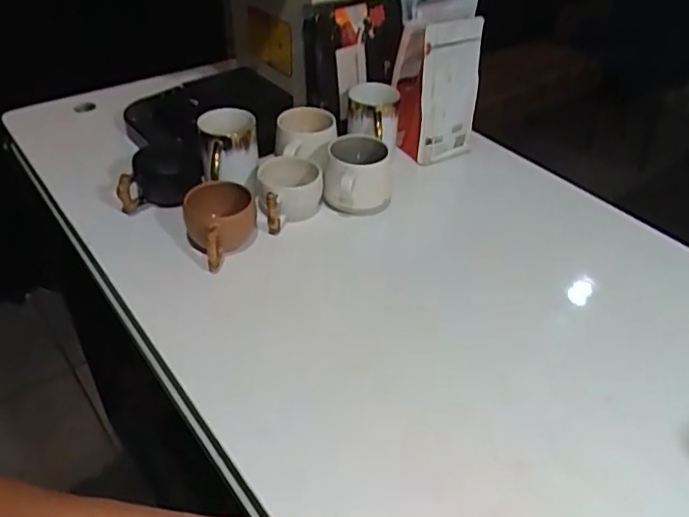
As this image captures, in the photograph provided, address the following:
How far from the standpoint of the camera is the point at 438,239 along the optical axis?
2.727 feet

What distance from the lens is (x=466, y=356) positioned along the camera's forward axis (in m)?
0.845

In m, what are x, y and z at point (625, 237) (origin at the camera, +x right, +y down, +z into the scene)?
(0.346, -0.026, 0.737)

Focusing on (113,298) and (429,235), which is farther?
(429,235)

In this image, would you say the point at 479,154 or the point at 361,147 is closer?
the point at 361,147

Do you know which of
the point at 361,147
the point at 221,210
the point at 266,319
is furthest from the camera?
the point at 266,319

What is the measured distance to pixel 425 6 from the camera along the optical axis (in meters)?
0.835

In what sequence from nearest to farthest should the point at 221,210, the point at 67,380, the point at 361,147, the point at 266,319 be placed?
the point at 221,210 < the point at 361,147 < the point at 266,319 < the point at 67,380

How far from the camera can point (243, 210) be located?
0.676 meters

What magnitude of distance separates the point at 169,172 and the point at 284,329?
275 millimetres

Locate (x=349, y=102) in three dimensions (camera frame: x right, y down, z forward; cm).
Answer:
(0.7, -21.3, 81.7)

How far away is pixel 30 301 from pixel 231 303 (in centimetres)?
129.8

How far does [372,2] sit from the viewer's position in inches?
32.18

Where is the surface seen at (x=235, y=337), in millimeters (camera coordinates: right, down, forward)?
(-161, 117, 886)

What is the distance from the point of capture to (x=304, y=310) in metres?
0.834

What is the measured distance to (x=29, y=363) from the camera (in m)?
1.874

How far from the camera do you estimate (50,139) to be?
88.6 centimetres

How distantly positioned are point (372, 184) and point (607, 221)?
1.005 ft

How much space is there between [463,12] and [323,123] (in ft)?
0.846

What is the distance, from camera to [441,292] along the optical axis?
0.865 meters

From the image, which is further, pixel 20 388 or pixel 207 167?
pixel 20 388

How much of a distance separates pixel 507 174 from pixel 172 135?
0.499 meters

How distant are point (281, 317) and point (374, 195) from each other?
0.228m
